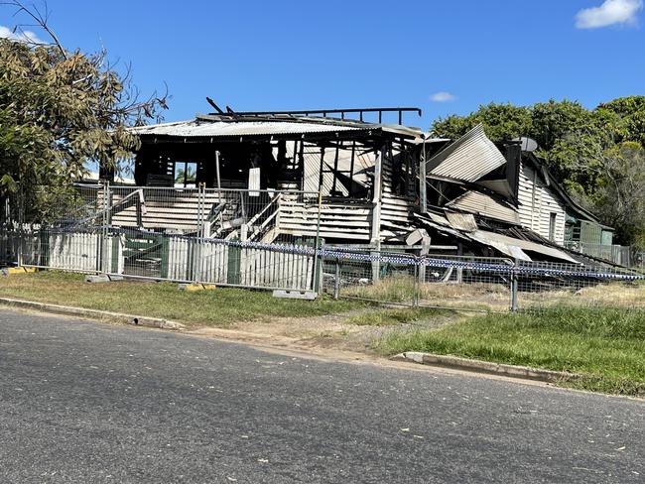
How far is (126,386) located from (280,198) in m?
14.0

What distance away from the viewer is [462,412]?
624 centimetres

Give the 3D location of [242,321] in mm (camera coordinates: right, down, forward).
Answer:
(-1500, 1500, 12180)

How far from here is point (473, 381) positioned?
26.2ft

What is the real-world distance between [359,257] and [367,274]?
3.81 ft

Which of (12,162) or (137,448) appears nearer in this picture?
(137,448)

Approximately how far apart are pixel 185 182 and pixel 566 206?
19.7 m

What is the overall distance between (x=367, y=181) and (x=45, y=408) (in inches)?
743

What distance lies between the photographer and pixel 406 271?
15.3 meters

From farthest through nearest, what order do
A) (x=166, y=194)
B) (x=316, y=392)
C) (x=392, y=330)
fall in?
(x=166, y=194), (x=392, y=330), (x=316, y=392)

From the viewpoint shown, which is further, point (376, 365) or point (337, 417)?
point (376, 365)

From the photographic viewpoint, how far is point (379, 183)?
1973cm

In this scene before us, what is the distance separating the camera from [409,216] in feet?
70.8

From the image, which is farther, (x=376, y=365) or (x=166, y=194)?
(x=166, y=194)

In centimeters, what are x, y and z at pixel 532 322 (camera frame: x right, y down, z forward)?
(369, 142, 1141)

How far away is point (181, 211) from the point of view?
20609 mm

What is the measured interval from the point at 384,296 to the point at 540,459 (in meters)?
9.73

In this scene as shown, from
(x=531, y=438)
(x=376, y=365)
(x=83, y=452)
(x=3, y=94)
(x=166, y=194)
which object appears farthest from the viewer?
(x=166, y=194)

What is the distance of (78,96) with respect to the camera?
1892cm

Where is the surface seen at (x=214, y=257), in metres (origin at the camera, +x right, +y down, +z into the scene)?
(-2.70, 0.39, 16.28)

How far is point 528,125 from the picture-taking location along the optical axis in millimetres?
46812

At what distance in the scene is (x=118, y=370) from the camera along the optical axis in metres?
7.25

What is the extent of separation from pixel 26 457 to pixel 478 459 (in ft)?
10.5
